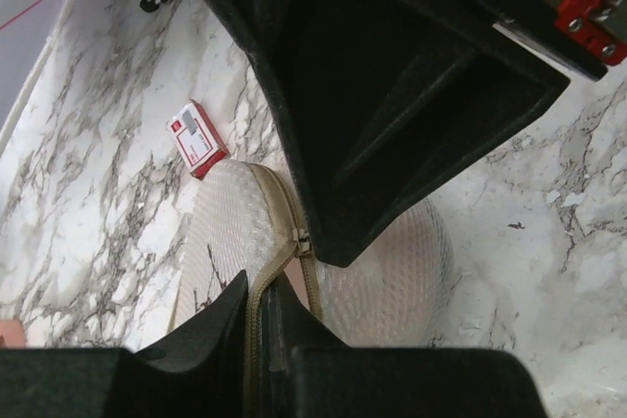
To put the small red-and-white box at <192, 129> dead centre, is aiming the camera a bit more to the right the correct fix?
no
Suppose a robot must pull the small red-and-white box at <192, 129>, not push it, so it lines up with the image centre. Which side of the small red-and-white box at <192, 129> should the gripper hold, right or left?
right
